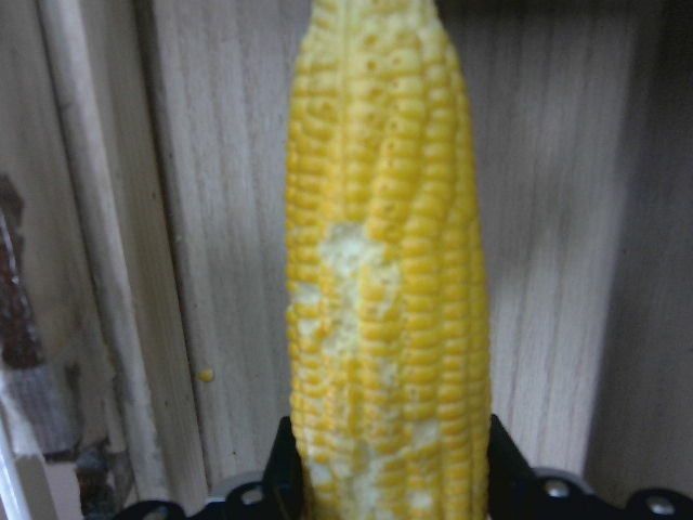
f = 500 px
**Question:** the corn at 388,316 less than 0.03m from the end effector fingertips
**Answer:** no

